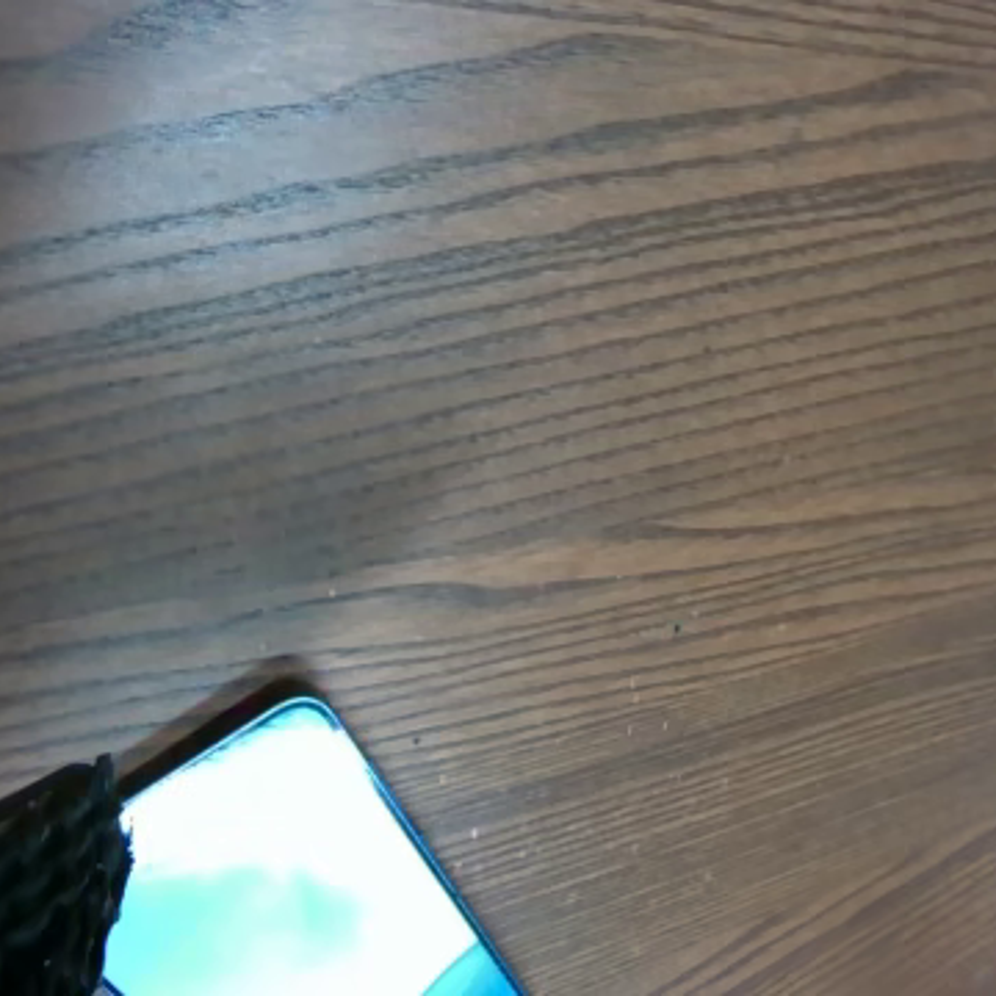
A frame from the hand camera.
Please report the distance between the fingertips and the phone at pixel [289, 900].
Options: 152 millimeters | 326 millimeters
152 millimeters
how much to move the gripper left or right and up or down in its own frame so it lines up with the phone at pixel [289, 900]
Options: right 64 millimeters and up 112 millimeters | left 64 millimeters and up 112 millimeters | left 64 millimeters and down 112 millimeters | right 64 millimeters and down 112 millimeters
left 64 millimeters and down 112 millimeters
